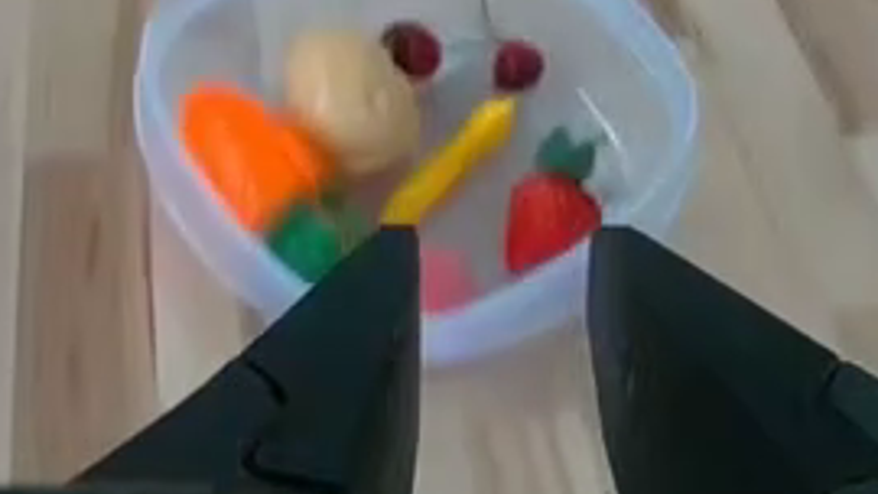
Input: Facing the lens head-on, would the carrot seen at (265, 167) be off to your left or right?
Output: right
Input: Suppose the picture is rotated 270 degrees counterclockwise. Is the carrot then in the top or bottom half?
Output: top
